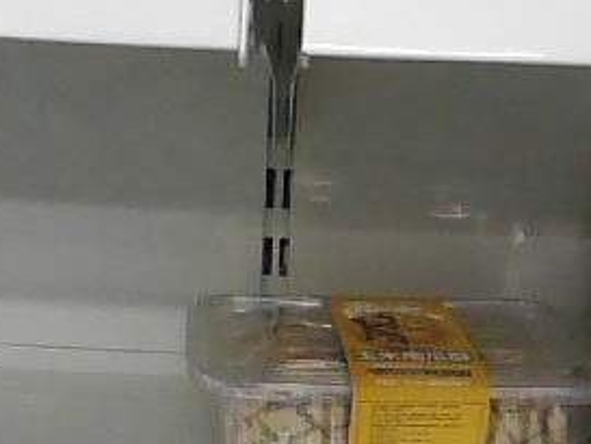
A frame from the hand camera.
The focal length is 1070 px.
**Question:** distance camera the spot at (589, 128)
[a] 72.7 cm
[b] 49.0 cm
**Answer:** a

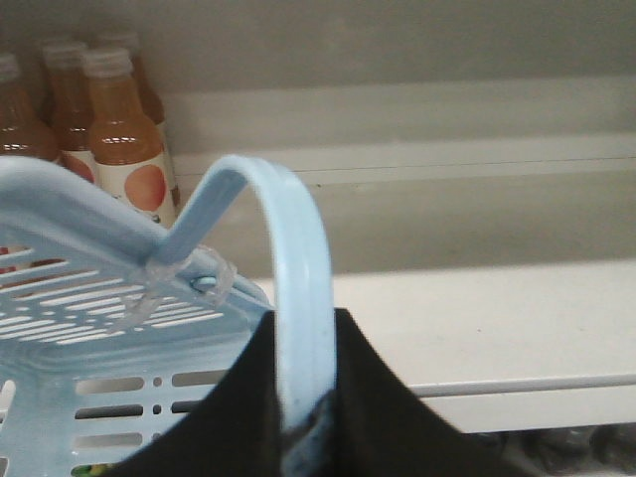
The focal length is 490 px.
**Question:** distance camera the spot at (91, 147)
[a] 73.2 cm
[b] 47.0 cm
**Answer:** b

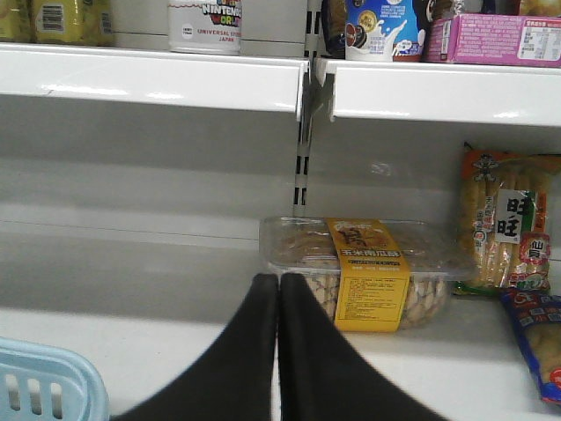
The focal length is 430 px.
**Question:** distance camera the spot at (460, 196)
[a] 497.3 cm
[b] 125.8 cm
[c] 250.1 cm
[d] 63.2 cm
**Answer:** d

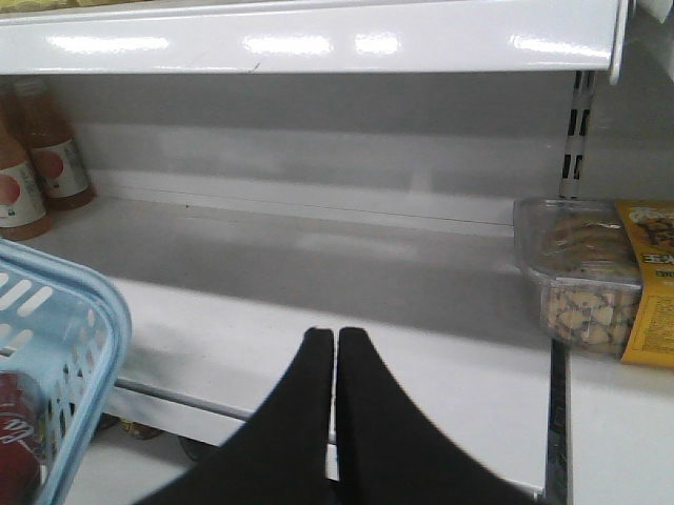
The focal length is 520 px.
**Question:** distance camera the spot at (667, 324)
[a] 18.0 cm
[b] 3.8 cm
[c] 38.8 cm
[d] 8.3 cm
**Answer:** c

